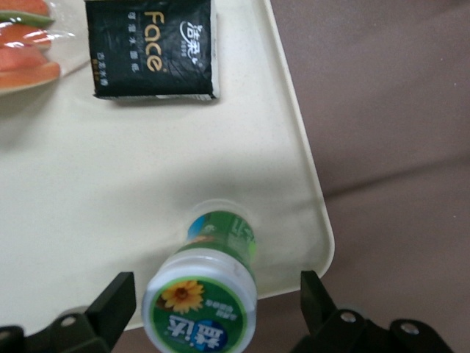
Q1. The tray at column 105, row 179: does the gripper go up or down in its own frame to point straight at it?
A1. Up

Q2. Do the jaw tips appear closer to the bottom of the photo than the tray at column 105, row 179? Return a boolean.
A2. True

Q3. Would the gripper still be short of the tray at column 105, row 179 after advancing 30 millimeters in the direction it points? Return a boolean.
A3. True

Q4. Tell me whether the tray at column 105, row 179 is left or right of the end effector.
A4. Left

